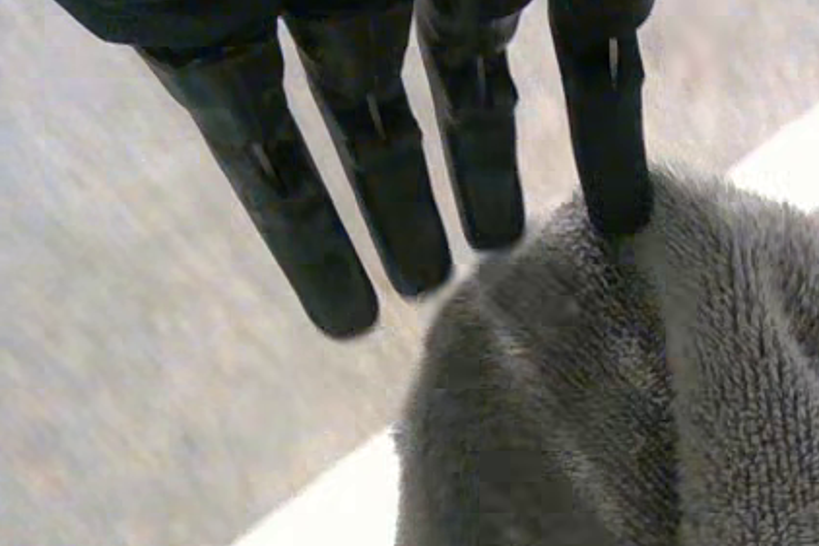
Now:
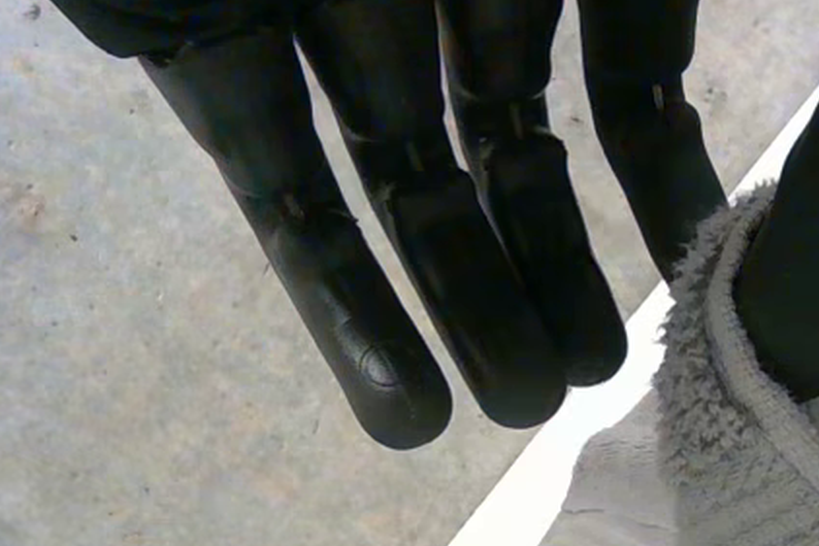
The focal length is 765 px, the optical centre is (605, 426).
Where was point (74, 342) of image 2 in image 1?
out of view
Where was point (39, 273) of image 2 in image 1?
out of view
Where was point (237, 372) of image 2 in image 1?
[28, 356]
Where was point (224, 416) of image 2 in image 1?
[2, 397]
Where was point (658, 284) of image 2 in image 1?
hidden
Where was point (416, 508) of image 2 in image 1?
[187, 522]
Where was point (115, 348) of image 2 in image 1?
out of view
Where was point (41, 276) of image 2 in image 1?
out of view
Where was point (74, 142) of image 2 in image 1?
out of view
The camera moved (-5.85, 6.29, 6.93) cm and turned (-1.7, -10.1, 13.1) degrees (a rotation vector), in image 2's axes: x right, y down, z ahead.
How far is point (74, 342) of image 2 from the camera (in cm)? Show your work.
Match in image 1: out of view, so can't triangulate
Depth by eye ≈ 57.5 cm
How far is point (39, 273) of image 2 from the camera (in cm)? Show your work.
Match in image 1: out of view, so can't triangulate
Depth by eye ≈ 56.4 cm
